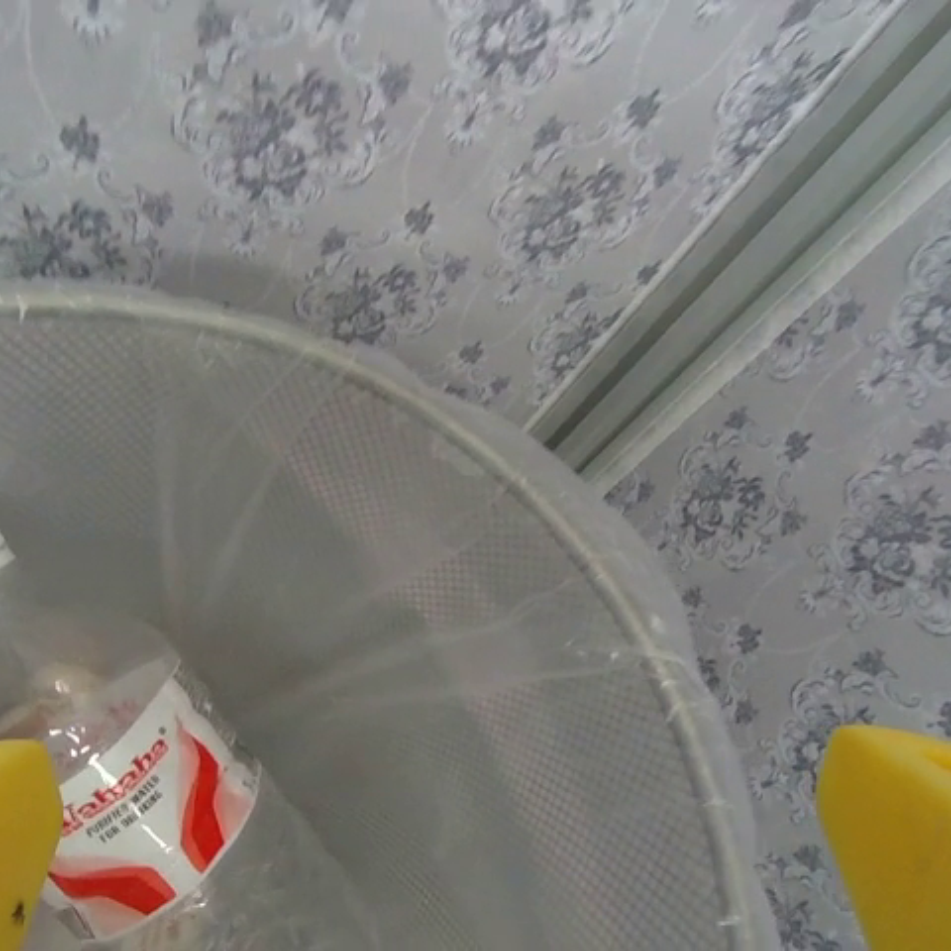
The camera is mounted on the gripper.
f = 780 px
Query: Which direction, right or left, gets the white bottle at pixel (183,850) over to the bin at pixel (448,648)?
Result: right
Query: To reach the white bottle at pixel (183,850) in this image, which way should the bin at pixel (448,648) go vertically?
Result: down
